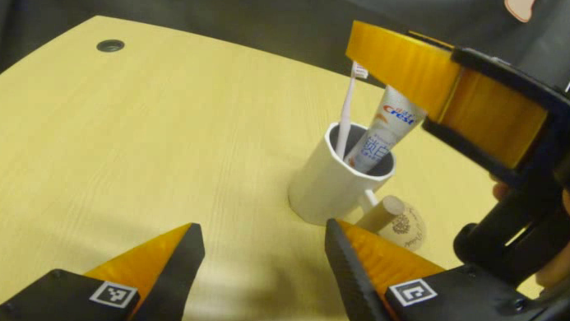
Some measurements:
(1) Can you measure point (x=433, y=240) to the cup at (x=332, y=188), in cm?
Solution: 23.7 cm
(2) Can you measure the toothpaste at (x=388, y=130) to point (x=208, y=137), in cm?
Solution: 22.3 cm
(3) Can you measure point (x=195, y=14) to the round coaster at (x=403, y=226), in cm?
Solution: 64.5 cm
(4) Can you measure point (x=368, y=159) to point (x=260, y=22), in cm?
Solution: 47.5 cm
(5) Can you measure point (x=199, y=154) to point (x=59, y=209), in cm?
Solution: 18.4 cm
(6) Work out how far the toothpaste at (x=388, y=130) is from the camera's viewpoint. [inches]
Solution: 8.6 in
